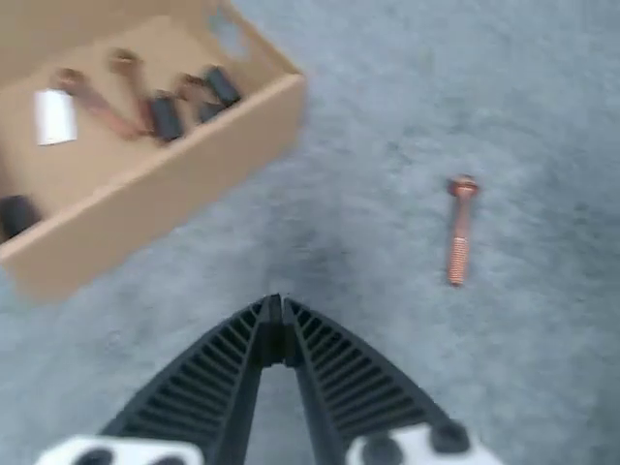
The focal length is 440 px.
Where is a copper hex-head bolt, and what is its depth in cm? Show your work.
Position in the image: (463, 188)
Edge pixels: (462, 283), (463, 174)
Size in pixels = √((463 − 462)² + (283 − 174)²) = 109 px
Actual size ≈ 7.3 cm
Depth = focal length × actual size ÷ size in pixels = 440 × 7.3 ÷ 109 = 29.5 cm
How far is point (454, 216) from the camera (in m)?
0.297
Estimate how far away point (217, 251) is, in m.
0.280
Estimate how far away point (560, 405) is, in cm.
25.1
